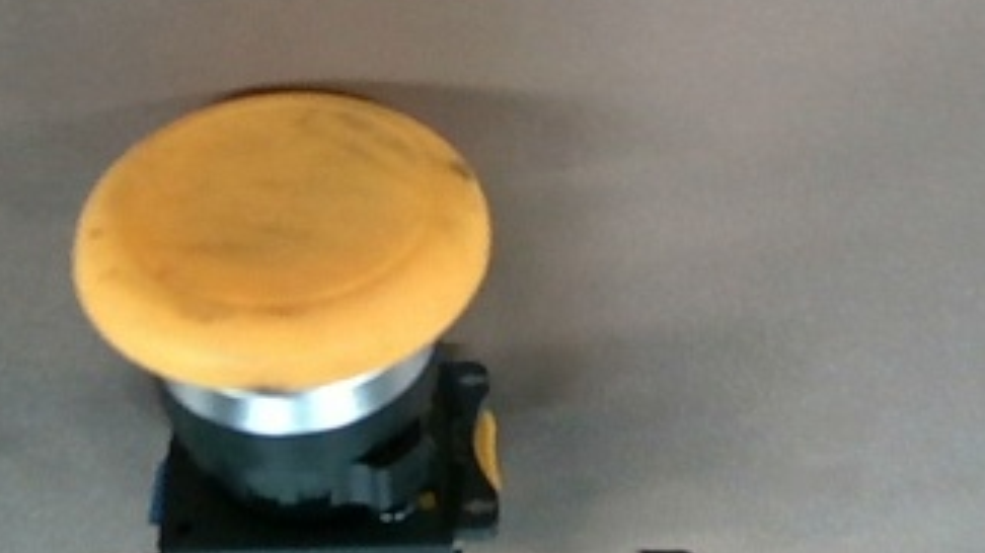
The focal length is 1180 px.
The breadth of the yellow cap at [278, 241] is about 3.8 cm.
